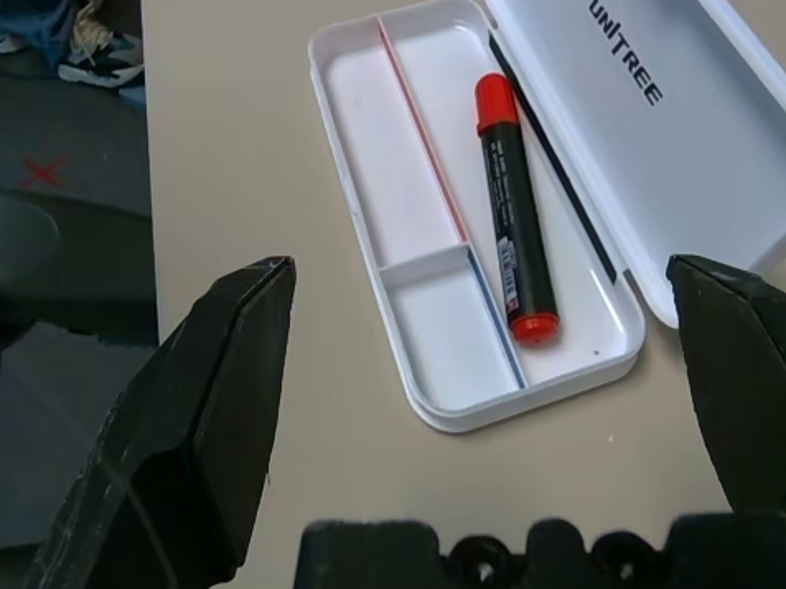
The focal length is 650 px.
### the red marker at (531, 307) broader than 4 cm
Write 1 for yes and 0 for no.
0

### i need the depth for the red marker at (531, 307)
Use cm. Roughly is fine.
~23 cm

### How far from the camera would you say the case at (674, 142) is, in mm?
~213 mm

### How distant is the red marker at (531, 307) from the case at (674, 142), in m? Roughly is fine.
~0.07 m

